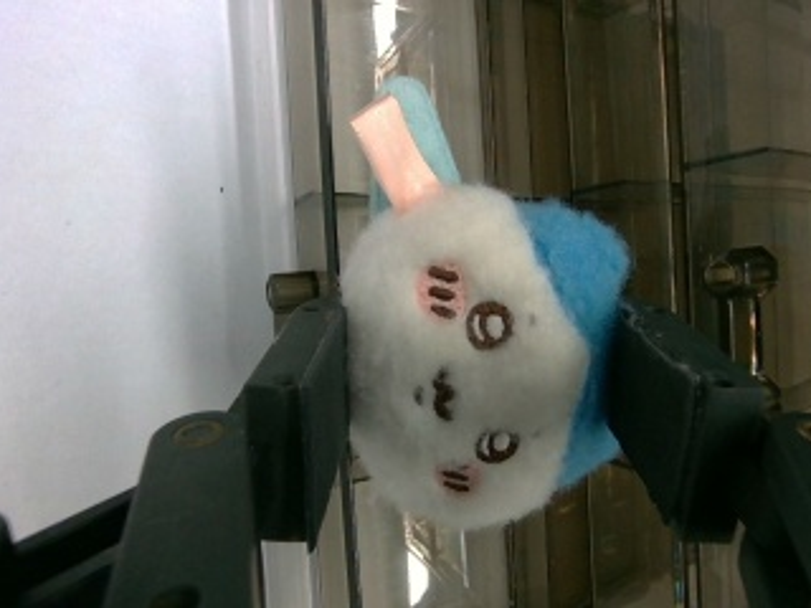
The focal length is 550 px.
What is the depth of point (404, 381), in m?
0.078
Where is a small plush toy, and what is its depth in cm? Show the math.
Location: (482, 277)
Opposite edges: (344, 297), (614, 316)
Size in pixels = √((614 - 344)² + (316 - 297)²) = 271 px
Actual size ≈ 4.1 cm
Depth = focal length · actual size / size in pixels = 550 · 4.1 / 271 = 8.3 cm
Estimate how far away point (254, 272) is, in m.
0.144
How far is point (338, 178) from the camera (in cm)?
15.1
